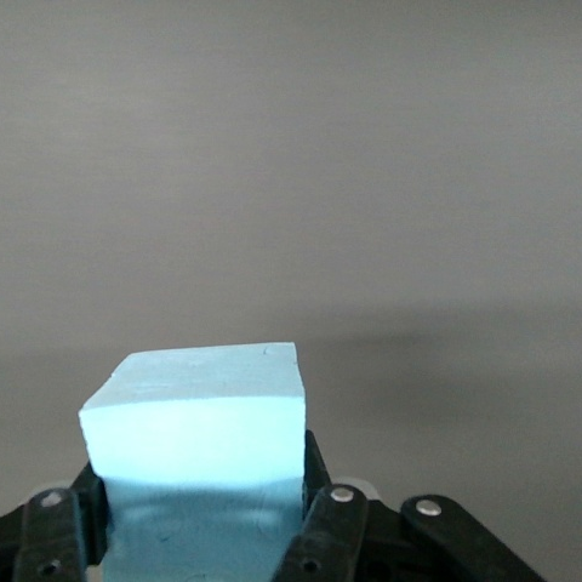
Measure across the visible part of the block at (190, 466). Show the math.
Actual size ≈ 5.8 cm
Endpoints: (95, 473), (303, 458)
Size in the image = √((303 - 95)² + (473 - 458)²) = 209 px
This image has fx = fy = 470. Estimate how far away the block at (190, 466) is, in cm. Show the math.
Depth = focal length × actual size / size in the image = 470 × 5.8 / 209 = 13.0 cm
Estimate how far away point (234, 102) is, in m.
0.361
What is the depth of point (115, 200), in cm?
38.0
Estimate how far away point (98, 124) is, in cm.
37.0
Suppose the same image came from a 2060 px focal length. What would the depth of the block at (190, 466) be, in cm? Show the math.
Depth = focal length × actual size / size in the image = 2060 × 5.8 / 209 = 57.2 cm
